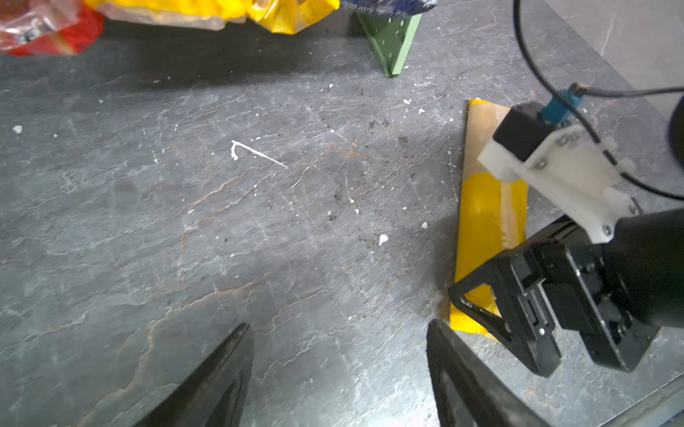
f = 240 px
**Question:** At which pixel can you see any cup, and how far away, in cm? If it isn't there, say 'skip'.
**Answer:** skip

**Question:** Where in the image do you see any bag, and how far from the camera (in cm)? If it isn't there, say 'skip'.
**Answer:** (489, 221), 24 centimetres

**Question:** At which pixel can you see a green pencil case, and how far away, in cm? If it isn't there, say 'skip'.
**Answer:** skip

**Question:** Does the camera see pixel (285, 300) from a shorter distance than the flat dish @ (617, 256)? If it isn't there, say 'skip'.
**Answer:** skip

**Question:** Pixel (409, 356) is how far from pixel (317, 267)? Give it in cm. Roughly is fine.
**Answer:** 11 centimetres

